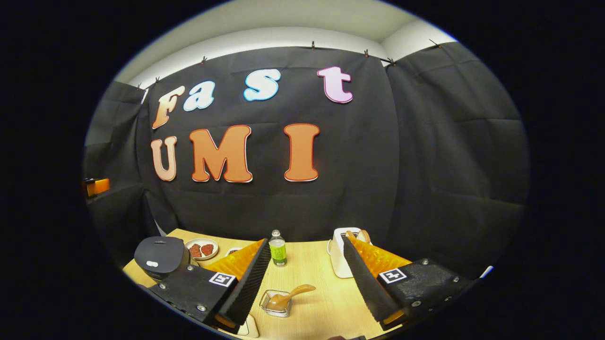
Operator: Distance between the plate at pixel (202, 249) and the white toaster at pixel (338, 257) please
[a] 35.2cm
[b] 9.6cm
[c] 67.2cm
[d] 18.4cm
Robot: c
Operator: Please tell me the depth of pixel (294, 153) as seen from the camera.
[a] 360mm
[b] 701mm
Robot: b
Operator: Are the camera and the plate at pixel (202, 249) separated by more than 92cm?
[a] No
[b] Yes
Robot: a
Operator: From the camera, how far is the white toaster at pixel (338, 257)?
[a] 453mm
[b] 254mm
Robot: a
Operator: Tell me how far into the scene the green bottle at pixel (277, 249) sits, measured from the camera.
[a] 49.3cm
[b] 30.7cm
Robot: a
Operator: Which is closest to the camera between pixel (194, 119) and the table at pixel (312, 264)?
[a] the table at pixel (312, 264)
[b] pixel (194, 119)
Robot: a
